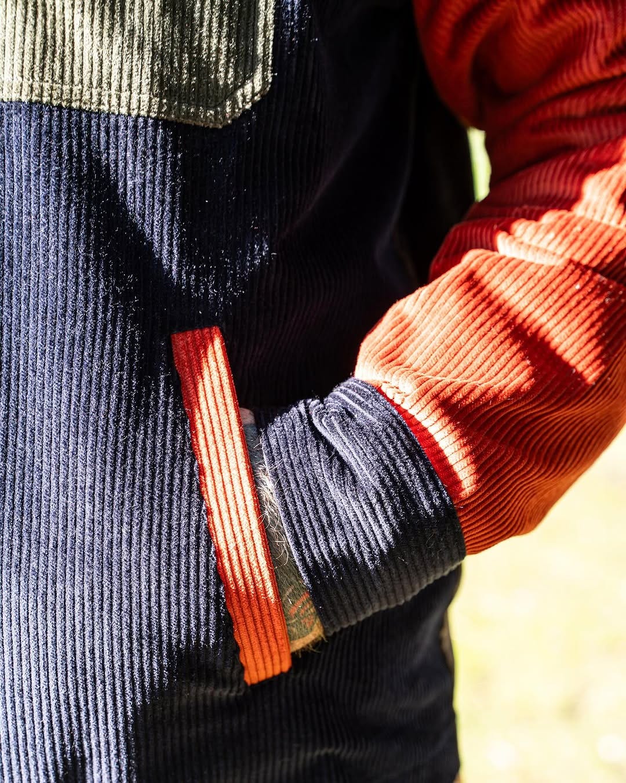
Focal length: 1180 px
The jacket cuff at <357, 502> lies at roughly 53 cm from the camera.
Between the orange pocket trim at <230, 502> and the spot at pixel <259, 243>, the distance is 12 cm.
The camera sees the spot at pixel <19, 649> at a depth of 52 cm.
